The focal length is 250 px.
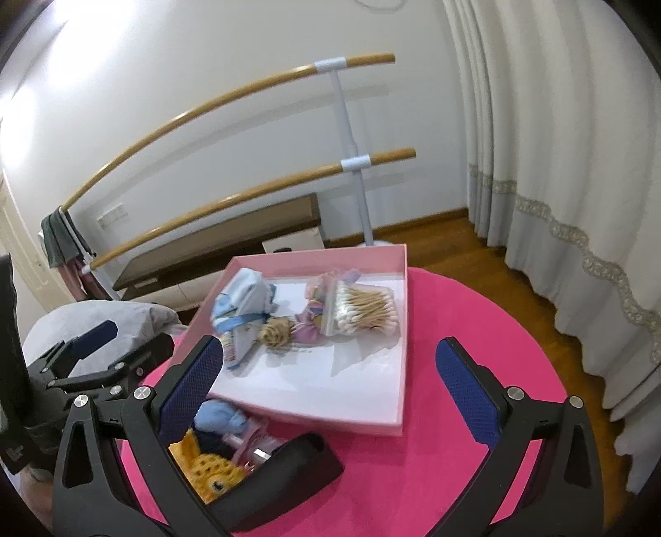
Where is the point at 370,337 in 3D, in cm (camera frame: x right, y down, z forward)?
(5.1, 8.1, 28.5)

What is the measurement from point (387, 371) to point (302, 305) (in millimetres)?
157

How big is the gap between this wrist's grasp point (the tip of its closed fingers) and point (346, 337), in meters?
0.173

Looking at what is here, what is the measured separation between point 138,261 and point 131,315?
1183 mm

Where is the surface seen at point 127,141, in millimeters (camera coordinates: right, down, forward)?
(-1171, -742, 1017)

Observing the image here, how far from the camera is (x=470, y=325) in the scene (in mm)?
260

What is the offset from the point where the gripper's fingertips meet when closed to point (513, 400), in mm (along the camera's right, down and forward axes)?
(59, 6, -72)

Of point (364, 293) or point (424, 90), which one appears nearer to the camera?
point (364, 293)

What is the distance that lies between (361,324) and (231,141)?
4.216 ft

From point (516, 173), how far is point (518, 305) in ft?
2.061

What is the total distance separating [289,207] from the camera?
1333mm

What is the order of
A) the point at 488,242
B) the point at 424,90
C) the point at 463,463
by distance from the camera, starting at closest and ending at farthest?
the point at 463,463, the point at 424,90, the point at 488,242

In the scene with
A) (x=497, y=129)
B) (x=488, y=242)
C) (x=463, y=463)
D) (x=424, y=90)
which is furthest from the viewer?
(x=488, y=242)

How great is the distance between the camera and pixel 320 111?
1131mm

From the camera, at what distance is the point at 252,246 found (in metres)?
1.246

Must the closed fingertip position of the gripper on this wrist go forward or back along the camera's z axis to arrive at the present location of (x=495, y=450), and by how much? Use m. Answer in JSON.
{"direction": "back", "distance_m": 0.087}

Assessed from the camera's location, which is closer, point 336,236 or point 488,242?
point 488,242

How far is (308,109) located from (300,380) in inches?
49.74

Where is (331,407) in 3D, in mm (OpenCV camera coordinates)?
(4, 142, 231)

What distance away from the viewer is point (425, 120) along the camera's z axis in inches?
46.72

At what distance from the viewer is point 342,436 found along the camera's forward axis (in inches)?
8.11

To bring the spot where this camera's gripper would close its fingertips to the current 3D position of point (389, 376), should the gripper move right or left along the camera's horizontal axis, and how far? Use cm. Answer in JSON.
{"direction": "right", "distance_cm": 6.4}

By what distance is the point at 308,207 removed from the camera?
1279 mm

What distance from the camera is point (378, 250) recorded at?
0.343 m

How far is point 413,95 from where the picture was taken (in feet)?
3.579

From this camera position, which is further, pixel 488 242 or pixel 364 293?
pixel 488 242

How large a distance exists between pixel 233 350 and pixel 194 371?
0.226 meters
